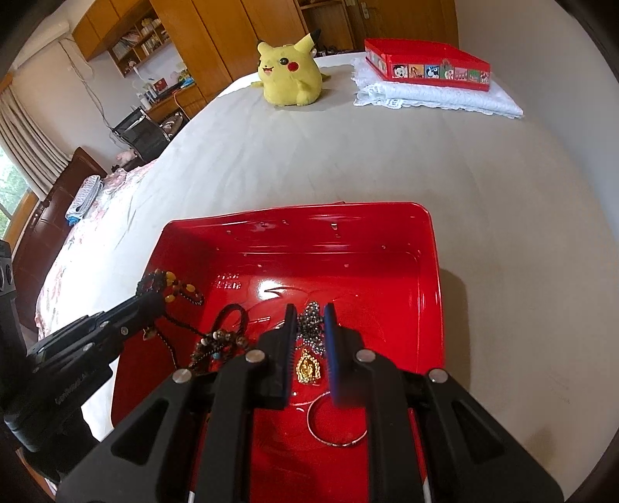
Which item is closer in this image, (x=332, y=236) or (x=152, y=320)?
(x=152, y=320)

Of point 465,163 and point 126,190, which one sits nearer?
point 465,163

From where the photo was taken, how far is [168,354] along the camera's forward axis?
204 millimetres

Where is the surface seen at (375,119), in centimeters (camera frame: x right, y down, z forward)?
(10.5, -22.1, 33.4)

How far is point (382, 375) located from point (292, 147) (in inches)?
13.56

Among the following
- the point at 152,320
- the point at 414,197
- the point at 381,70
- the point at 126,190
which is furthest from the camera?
the point at 126,190

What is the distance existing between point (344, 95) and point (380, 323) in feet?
1.464

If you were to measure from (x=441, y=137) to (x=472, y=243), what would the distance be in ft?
0.606

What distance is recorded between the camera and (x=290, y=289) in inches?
8.67

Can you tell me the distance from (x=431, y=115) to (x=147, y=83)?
10.809 ft

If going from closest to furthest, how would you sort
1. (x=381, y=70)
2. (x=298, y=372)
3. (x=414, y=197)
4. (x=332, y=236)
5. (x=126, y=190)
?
(x=298, y=372), (x=332, y=236), (x=414, y=197), (x=381, y=70), (x=126, y=190)

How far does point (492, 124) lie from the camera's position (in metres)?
0.274

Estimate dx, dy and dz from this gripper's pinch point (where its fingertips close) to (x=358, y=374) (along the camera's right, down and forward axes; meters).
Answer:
(0.015, 0.005, -0.055)

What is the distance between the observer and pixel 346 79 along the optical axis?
1.523 feet

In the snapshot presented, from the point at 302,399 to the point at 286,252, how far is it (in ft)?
0.450

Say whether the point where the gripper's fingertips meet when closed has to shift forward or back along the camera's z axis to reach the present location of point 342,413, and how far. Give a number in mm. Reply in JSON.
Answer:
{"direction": "forward", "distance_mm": 23}

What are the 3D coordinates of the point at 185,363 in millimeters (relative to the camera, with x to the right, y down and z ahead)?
(-131, 114, 206)

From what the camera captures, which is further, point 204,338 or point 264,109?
point 264,109

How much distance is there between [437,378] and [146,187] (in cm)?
60.8

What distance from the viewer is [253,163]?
345 mm

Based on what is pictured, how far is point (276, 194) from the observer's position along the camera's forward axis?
11.57 inches

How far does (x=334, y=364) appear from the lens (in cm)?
7.8

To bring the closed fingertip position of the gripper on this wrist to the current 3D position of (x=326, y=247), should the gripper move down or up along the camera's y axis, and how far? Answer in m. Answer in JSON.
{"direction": "up", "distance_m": 0.043}

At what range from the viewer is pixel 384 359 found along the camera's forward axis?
0.251 feet

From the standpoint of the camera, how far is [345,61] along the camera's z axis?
1.860 ft

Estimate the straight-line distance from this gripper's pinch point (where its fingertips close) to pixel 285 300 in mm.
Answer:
90

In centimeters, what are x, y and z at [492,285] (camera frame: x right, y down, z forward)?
(16.2, 2.7, 16.5)
